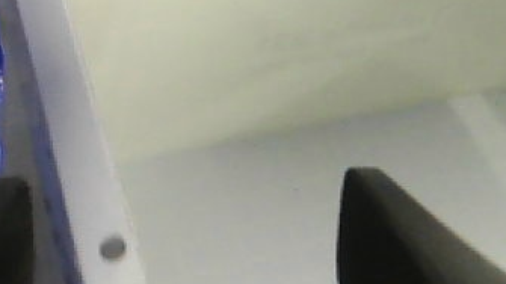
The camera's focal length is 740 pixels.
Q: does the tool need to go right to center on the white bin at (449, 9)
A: yes
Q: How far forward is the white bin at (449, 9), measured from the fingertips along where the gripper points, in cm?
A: 29 cm
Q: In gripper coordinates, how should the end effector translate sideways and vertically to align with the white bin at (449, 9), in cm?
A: right by 15 cm and down by 7 cm
